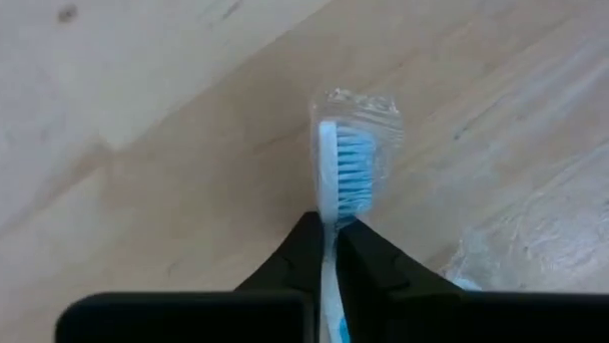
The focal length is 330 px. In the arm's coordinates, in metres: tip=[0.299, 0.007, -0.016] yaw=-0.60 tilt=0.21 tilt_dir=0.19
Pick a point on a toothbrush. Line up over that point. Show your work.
Toothbrush: pixel (346, 142)
Going straight down, the gripper lands at: (324, 221)
Error right in the picture ≈ 0.002 m
Error up in the picture ≈ 0.029 m
Picture right, in the arm's axes = (cos(yaw), sin(yaw)) = (cos(-0.60), sin(-0.60)) = (0.825, -0.565)
Picture up, in the arm's axes = (-sin(yaw), cos(yaw)) = (0.565, 0.825)
Move = error right × picture right + error up × picture up = 0.002 × (0.825, -0.565) + 0.029 × (0.565, 0.825) = (0.018, 0.023) m
New position = tip + move = (0.299, 0.007) + (0.018, 0.023) = (0.317, 0.030) m
Distance to move = √(0.018² + 0.023²) = 0.029 m
Lined up before the move (within 0.02 m)? 0.029 ≥ 0.02, so no
